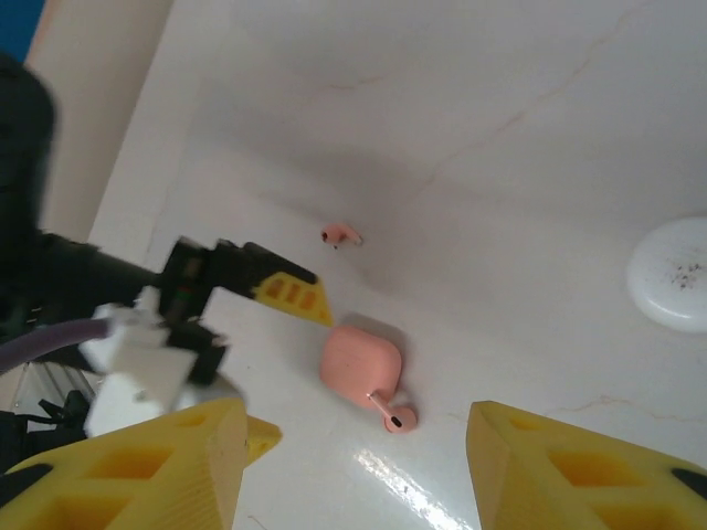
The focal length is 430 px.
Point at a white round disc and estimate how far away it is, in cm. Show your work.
Position in the image: (674, 271)
Edges: (666, 224), (666, 326)
Size in the image = 326 - 224 = 102 px
Real size ≈ 4.5 cm
Distance from the camera = focal length * real size / size in the image = 430 * 4.5 / 102 = 19.0 cm
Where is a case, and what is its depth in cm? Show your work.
Position in the image: (359, 363)
Edges: (348, 399), (372, 336)
Size in the image = sqrt((372 - 348)^2 + (399 - 336)^2) = 67 px
Real size ≈ 4.3 cm
Distance from the camera = focal length * real size / size in the image = 430 * 4.3 / 67 = 27.6 cm
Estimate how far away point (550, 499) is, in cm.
5.7
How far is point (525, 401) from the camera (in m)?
0.23
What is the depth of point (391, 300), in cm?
29.2
